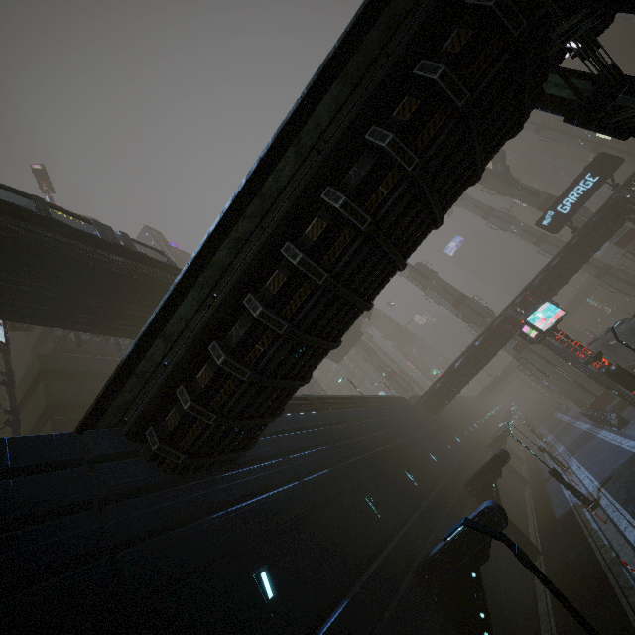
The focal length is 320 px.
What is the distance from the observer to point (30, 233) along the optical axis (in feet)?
45.4

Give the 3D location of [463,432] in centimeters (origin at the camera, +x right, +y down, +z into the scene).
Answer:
(1716, 1343, 3722)

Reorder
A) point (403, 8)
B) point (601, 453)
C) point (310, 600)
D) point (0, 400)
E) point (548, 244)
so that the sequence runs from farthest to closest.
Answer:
point (548, 244), point (0, 400), point (601, 453), point (310, 600), point (403, 8)

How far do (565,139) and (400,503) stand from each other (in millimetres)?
61436

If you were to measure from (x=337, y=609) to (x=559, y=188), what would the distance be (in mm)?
96197

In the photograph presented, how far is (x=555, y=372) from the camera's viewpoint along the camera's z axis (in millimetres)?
35844

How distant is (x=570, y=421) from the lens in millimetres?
42344

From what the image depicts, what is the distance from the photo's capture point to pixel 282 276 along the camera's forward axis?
6477 mm

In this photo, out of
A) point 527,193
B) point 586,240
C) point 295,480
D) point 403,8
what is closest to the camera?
point 403,8

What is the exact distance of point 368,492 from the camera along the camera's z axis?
43.5ft

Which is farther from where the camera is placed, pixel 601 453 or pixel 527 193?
pixel 527 193

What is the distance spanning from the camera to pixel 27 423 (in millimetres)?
19547

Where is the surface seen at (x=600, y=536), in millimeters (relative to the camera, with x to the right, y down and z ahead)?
(13487, 10417, 15117)

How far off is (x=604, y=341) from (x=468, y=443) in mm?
16138

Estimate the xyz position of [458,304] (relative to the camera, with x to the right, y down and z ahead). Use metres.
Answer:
(18.95, -1.80, 42.56)

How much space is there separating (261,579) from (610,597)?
1329 cm

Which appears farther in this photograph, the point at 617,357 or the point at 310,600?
the point at 617,357

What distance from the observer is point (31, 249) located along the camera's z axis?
1399cm

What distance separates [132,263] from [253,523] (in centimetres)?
1521

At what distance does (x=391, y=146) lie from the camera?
225 inches

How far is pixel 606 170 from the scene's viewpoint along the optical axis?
2684 centimetres

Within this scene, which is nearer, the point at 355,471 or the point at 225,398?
the point at 225,398

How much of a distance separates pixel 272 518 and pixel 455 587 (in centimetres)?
648
